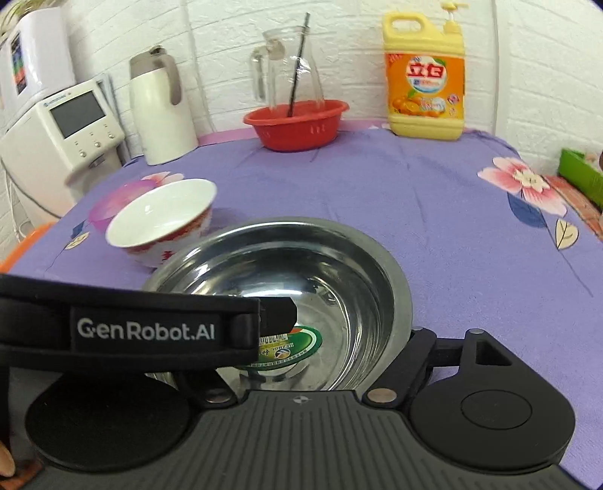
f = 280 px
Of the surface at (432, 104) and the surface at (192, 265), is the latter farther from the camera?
no

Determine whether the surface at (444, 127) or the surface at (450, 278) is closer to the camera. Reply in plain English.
The closer one is the surface at (450, 278).

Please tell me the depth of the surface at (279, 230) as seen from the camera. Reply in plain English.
Its depth is about 6.7 inches.

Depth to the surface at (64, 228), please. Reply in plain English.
Roughly 14.4 inches from the viewpoint.

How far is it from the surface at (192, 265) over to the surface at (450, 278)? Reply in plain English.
~7.0 inches

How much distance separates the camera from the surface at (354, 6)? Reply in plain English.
Maybe 15.3 inches.

